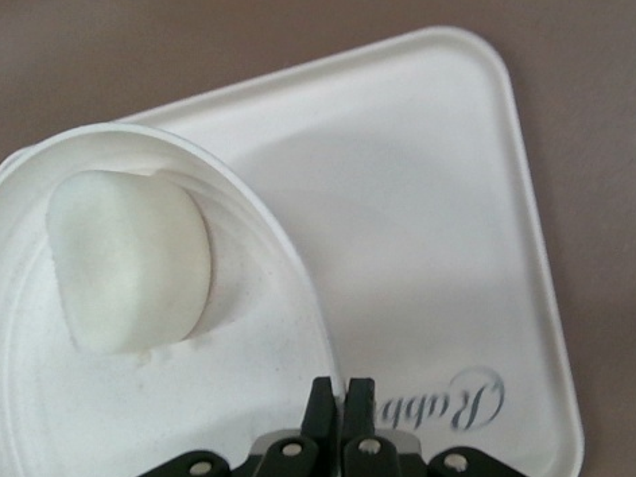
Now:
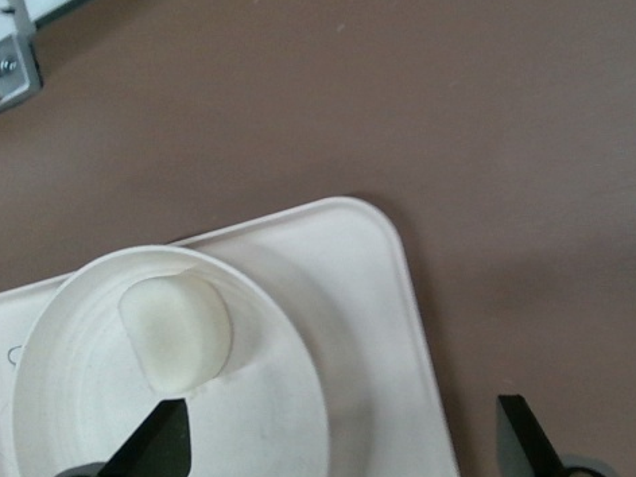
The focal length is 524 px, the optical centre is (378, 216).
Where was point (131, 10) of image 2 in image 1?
out of view
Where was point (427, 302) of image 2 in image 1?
[534, 157]
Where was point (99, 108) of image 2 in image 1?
out of view
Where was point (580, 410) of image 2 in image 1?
out of view
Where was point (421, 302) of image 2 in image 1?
[526, 157]
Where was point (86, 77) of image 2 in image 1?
out of view
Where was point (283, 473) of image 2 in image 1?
[349, 352]
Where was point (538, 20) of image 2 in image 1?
out of view
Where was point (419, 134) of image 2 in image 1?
out of view
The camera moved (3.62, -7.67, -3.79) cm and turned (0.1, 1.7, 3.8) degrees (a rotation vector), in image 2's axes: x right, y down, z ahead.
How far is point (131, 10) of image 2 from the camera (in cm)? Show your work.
Same point in image 1: out of view, so can't triangulate
Depth ~ 33.1 cm
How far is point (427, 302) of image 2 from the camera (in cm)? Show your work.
Same point in image 1: (534, 157)
Lens distortion: small
With the camera's turn undone = (534, 157) rotated by (-0.1, -1.7, -3.8) degrees = (513, 149)
Shift in y = 149 - 302 = -153 px
Pixels from centre = 149 - 216 = -67 px
Depth = (focal length * move down - pixels from centre * move ahead) / shift = (524 * (-7.67) - (-67) * (-3.79)) / (-153) = (-4019.08 - 253.93) / (-153) = -4273.01 / (-153) = 27.9 cm
